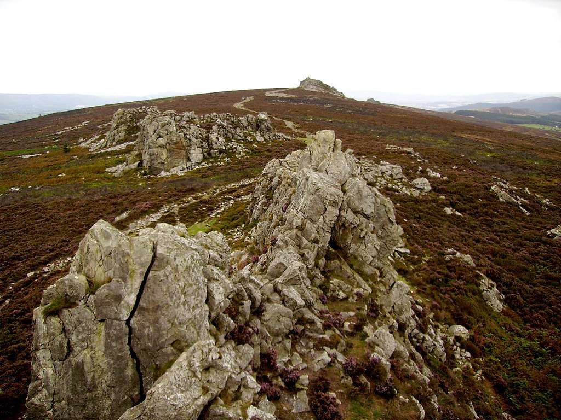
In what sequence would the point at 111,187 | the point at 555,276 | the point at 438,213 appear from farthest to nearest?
the point at 111,187, the point at 438,213, the point at 555,276

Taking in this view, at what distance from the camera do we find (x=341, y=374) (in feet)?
35.9

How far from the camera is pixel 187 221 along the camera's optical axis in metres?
30.9

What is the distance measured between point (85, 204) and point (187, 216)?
1752 centimetres

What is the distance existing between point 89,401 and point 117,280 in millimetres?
3551

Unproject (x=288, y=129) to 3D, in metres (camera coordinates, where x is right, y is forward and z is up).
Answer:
(2.35, 78.50, 23.88)

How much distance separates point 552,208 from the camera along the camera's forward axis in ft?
123

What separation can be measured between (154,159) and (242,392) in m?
48.4

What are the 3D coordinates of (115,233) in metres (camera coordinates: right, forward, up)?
(-5.76, 9.30, -0.81)

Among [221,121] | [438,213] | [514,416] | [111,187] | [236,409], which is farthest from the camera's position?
[221,121]

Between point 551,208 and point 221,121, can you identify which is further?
point 221,121

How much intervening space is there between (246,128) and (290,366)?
213ft

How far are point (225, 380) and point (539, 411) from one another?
17543mm

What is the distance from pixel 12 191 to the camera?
45.2m

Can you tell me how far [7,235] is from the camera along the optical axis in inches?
1196

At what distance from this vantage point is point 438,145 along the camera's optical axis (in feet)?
225

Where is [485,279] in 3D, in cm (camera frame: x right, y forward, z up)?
(1831, 2370, -618)

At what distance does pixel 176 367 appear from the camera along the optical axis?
798 centimetres

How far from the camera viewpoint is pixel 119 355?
812 cm

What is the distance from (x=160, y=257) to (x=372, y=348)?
10.3 meters

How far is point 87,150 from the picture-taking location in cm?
6825

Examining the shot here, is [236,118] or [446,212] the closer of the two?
[446,212]

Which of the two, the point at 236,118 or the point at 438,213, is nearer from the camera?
the point at 438,213
